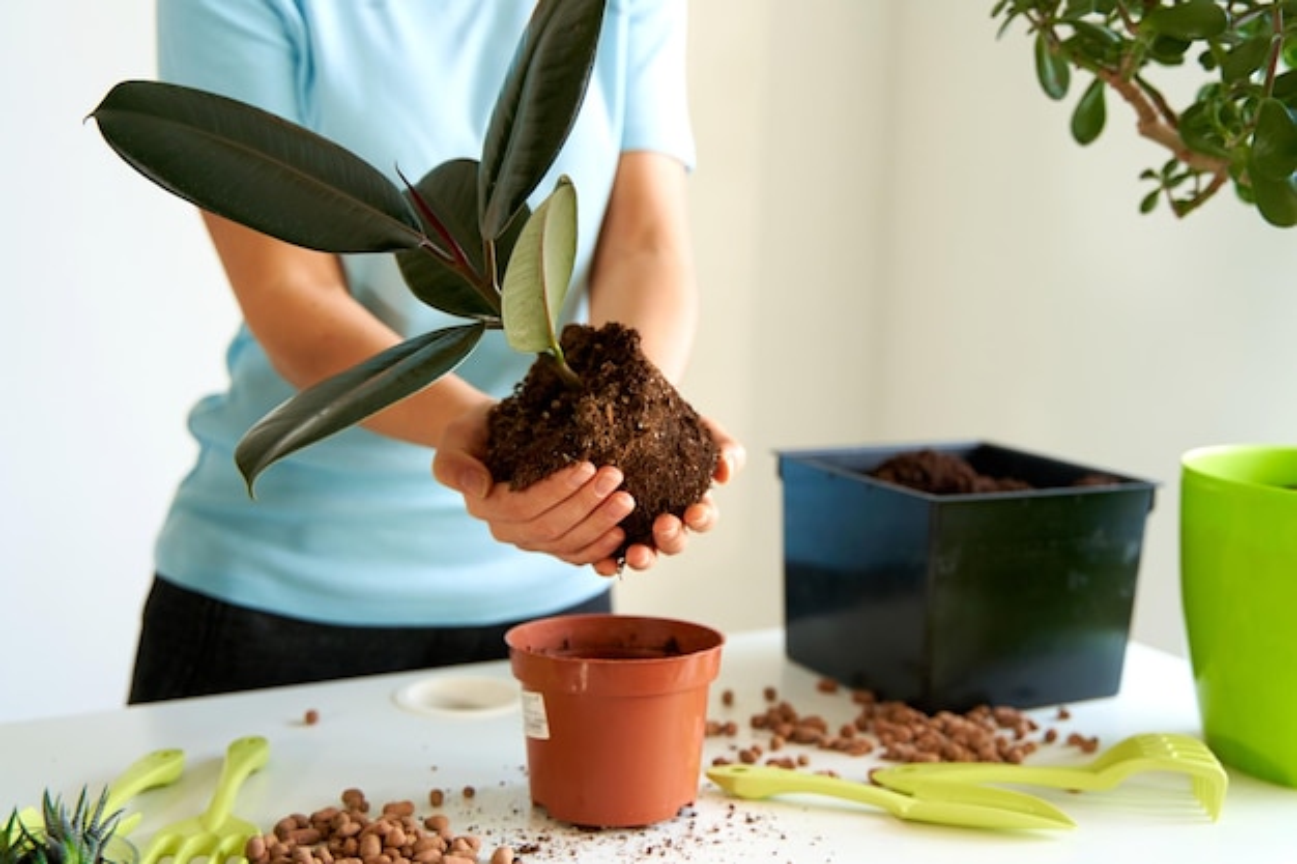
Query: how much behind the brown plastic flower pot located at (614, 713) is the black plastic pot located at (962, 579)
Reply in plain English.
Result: The black plastic pot located at (962, 579) is farther by 0.21 m.
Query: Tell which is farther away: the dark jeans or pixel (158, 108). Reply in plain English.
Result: The dark jeans, I'd say.
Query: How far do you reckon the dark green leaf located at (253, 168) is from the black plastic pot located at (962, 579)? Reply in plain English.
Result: approx 0.55 m
